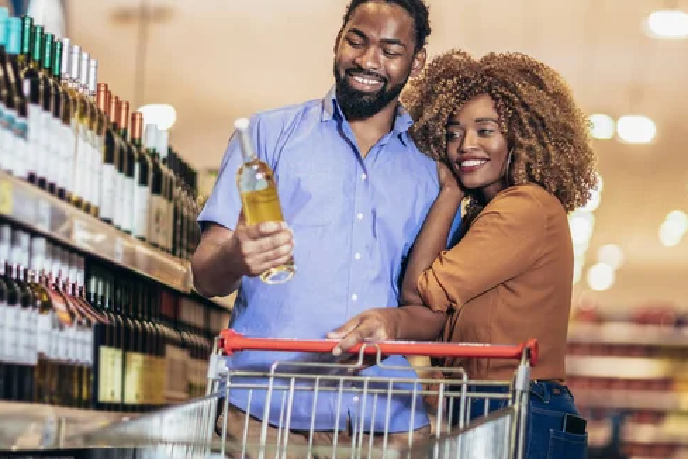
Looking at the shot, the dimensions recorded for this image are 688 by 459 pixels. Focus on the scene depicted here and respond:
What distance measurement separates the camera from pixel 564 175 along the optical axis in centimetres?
323

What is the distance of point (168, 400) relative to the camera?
4509mm

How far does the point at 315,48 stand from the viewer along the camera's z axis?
39.4 feet

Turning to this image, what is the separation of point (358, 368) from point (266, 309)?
372 millimetres

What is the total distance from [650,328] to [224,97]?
6.64 metres

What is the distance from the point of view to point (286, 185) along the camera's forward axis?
10.1ft

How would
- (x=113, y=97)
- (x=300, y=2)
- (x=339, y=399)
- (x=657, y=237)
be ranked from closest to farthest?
(x=339, y=399)
(x=113, y=97)
(x=300, y=2)
(x=657, y=237)

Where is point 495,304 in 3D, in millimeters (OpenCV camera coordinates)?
(372, 184, 3033)

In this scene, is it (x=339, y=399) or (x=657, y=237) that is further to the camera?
(x=657, y=237)

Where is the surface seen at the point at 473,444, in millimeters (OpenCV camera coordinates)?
(247, 409, 2368)

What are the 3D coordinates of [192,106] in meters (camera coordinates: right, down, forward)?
(-1.77, -1.43, 14.42)

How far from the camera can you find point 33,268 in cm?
310

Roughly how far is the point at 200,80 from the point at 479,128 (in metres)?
10.4

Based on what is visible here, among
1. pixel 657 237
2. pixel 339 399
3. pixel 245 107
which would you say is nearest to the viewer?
pixel 339 399

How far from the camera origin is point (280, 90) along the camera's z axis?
1361 centimetres

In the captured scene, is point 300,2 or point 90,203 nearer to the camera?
point 90,203

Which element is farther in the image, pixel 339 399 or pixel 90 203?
pixel 90 203

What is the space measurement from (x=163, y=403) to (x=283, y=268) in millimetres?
1958

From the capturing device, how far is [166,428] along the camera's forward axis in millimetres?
2341

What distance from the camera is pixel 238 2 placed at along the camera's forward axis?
10.8 meters

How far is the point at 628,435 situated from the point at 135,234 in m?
11.7

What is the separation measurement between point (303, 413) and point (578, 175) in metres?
1.00

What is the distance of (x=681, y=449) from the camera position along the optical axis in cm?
1523
